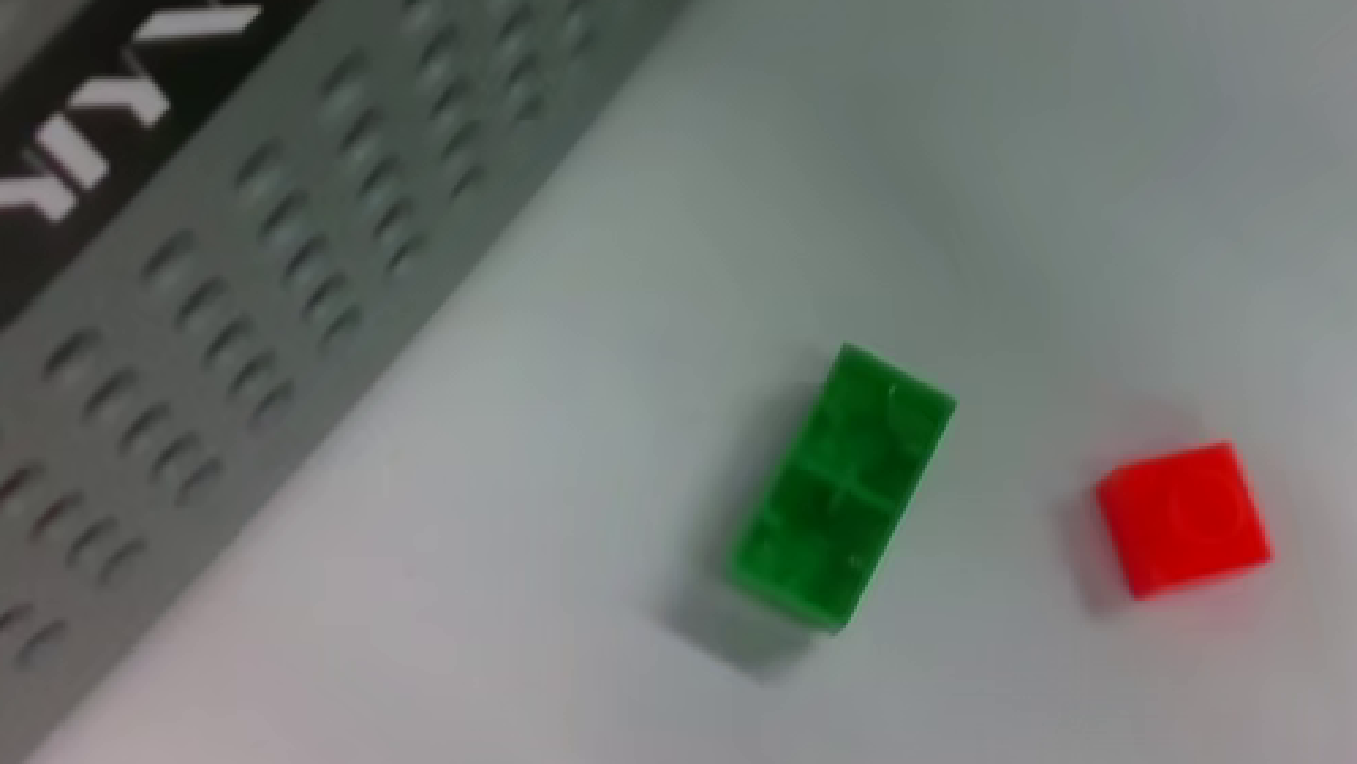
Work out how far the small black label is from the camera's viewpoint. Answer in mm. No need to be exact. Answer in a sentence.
The range from the camera to the small black label is 108 millimeters.

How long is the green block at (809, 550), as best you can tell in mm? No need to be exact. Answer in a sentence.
The physical length of the green block at (809, 550) comes to roughly 32 millimeters.

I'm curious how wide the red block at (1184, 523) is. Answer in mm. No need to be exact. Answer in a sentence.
The real-world width of the red block at (1184, 523) is close to 17 millimeters.

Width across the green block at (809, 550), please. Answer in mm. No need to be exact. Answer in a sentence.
The true width of the green block at (809, 550) is 15 millimeters.

